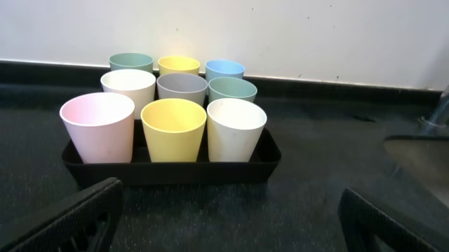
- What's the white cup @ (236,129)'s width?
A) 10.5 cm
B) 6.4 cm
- B
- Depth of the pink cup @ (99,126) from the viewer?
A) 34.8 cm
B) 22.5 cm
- B
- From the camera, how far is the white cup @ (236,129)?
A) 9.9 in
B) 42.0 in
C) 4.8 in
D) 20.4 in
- A
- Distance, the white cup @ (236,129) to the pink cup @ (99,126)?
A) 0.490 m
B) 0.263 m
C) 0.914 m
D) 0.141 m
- D
